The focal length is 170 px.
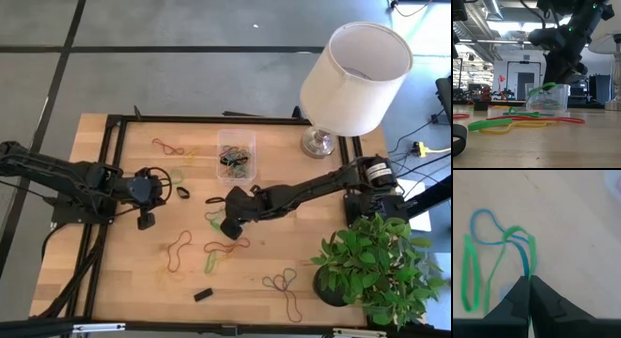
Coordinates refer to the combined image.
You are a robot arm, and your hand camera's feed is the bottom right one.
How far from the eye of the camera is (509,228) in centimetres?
17.1

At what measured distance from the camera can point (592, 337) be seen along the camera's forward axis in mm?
40

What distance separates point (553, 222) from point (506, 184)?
2.56 inches

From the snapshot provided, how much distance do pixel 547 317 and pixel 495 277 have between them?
104 mm

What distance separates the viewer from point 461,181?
180mm

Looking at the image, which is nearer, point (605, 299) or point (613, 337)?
point (613, 337)

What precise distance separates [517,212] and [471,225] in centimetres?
4.9

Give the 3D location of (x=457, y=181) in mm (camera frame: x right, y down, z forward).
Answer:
(-88, -81, 180)

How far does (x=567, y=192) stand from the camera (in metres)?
0.178

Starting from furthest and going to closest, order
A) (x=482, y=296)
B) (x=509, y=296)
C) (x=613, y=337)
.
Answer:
(x=482, y=296)
(x=509, y=296)
(x=613, y=337)

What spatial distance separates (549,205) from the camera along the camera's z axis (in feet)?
0.577

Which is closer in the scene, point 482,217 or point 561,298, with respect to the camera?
point 561,298

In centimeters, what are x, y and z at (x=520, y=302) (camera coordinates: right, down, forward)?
(-0.7, 2.0, 6.9)

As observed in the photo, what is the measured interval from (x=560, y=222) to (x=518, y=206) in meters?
0.046

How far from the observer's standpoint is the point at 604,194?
0.585 ft

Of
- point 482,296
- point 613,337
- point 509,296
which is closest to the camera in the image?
point 613,337

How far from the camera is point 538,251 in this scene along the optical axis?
0.167 m

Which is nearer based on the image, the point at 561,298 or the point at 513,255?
the point at 561,298

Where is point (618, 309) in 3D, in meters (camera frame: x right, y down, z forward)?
(0.070, 0.048, 0.159)

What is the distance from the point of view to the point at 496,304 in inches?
6.18

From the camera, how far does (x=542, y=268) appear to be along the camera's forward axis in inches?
6.45

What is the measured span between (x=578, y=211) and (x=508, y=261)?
0.276 ft

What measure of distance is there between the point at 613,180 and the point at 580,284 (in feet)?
0.350
